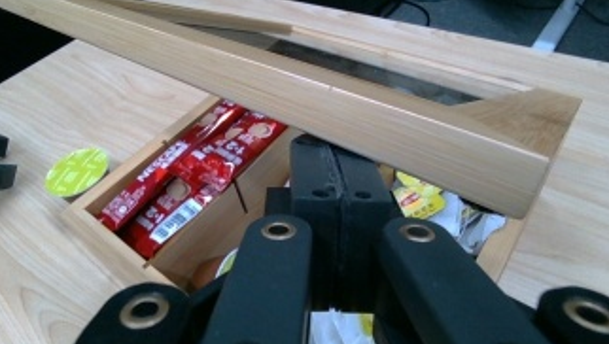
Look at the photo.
Checking the spot at pixel x=475, y=95 against the spot at pixel x=116, y=91, the farther from the camera turns out to be the spot at pixel x=116, y=91.
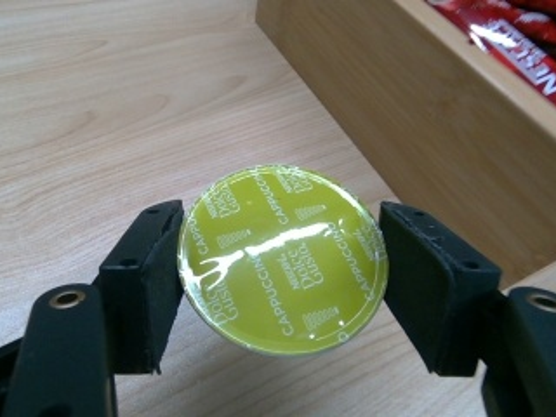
Checking the spot at pixel x=191, y=66 against the spot at pixel x=548, y=225, the farther from the camera turns out to be the spot at pixel x=191, y=66.
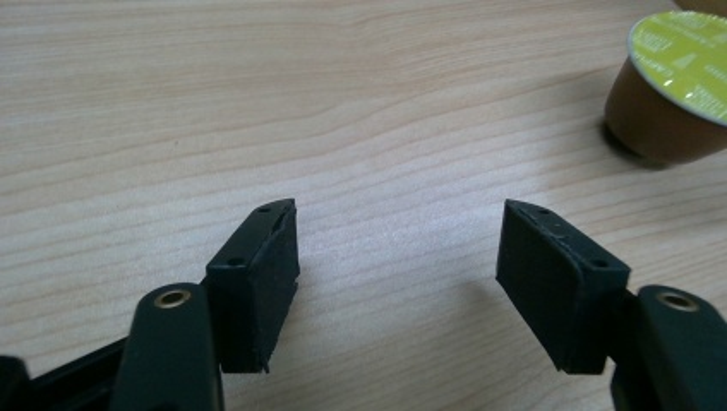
Checking the spot at pixel x=554, y=24 against the spot at pixel x=24, y=93, the farther from the camera turns out to be the spot at pixel x=554, y=24.
